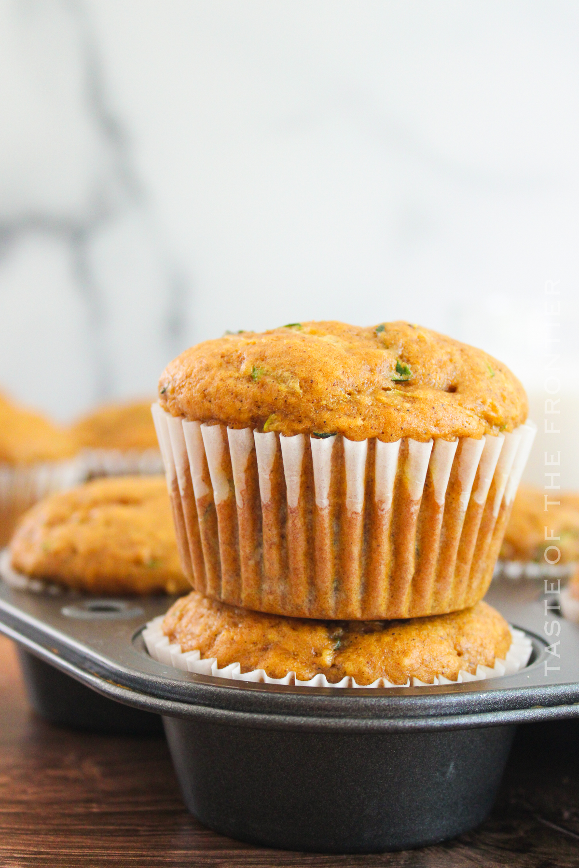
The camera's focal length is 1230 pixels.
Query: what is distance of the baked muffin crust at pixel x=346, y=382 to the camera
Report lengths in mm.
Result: 217 millimeters
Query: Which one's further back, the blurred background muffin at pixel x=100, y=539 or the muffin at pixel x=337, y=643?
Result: the blurred background muffin
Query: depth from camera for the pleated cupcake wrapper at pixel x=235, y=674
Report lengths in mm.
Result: 219 millimeters
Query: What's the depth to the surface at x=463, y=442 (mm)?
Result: 221 millimeters
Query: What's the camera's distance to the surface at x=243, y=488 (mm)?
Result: 224 millimeters
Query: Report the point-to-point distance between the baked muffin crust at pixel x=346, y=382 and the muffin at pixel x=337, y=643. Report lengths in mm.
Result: 48 millimeters
